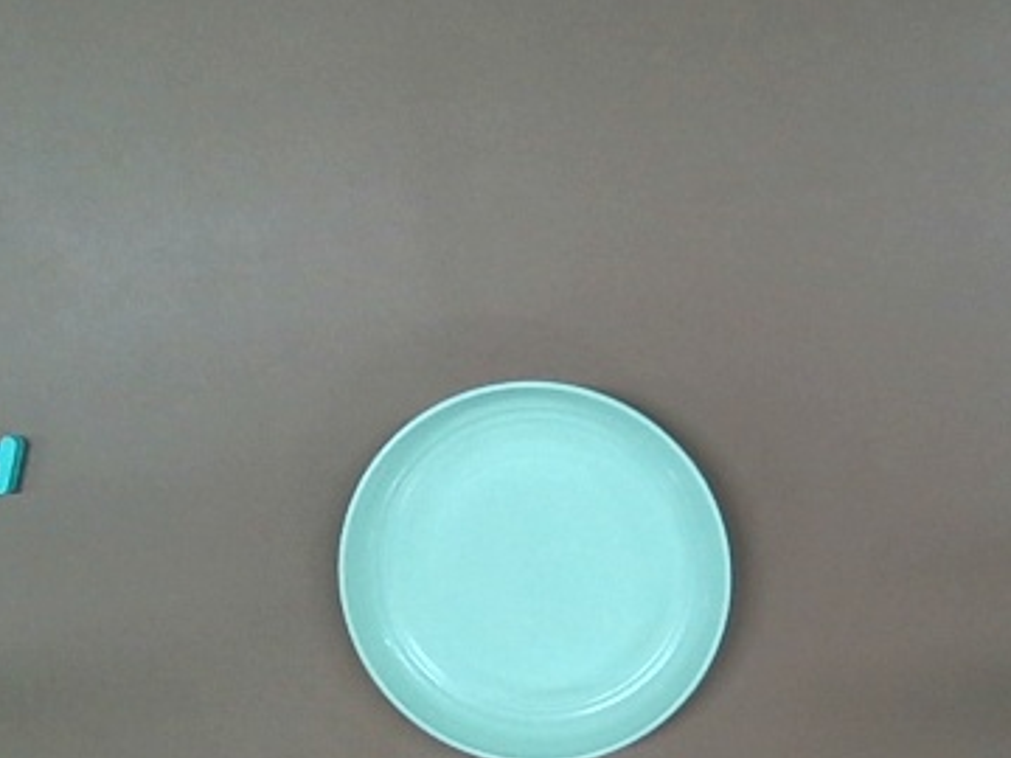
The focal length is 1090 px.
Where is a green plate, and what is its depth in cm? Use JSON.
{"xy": [534, 574], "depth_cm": 56.9}
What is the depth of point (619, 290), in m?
0.548
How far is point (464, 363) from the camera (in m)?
0.557
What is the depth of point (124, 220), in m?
0.547
